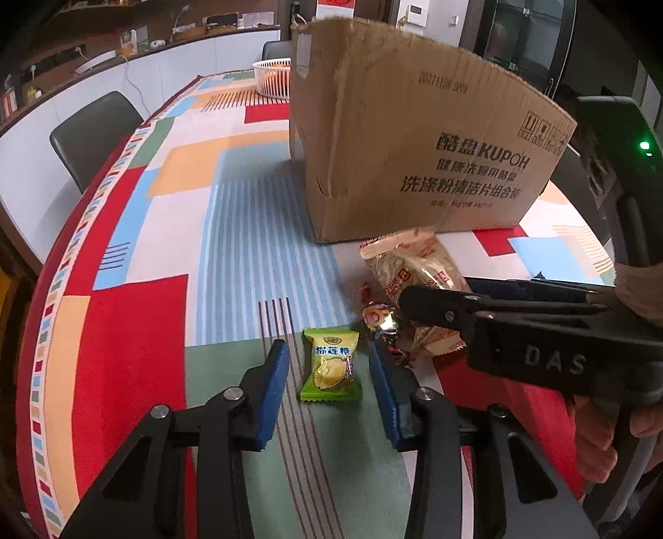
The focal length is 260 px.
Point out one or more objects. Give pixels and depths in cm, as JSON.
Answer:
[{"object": "white basket", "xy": [272, 77], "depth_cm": 37.5}, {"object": "box", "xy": [414, 145], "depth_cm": 12.6}, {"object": "small green durian candy", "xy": [330, 365], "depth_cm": 12.3}, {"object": "gold packet", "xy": [414, 270], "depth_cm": 13.7}, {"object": "table", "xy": [174, 232], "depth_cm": 18.5}, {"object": "foil-wrapped sweet", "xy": [379, 317], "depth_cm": 14.3}]

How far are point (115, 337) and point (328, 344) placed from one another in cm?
14.8

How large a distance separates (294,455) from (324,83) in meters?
0.188

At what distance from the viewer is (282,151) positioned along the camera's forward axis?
27.0cm

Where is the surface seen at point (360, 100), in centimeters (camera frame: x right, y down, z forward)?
(1.5, -8.6, 9.9)

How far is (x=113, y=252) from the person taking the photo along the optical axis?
167mm

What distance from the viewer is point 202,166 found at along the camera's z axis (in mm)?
247

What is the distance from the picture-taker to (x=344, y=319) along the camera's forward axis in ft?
0.512

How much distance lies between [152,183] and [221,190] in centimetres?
10.2

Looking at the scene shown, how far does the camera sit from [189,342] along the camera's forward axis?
136 mm

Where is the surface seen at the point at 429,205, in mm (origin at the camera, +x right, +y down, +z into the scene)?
(74, -57, 172)

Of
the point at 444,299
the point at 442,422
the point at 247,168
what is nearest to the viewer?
the point at 442,422

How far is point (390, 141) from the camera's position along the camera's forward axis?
0.121 metres

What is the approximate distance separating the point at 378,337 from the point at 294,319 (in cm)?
5.1

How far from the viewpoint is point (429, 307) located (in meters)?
0.117

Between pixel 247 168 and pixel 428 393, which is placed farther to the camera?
pixel 247 168

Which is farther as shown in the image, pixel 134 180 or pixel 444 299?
pixel 134 180

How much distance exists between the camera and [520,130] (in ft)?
0.387
